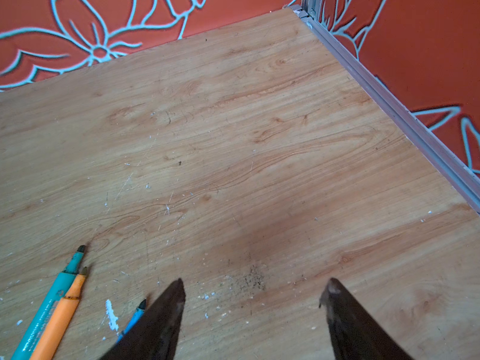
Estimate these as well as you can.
Is the gripper's horizontal pixel coordinate smaller or larger than the orange pen at pixel (x=58, y=323)'s, when x is measured from the right edge of the camera image?
A: larger
B: smaller
B
In the camera's view, which direction should the gripper travel to get farther from the orange pen at pixel (x=58, y=323), left or right?
A: left
B: right
B
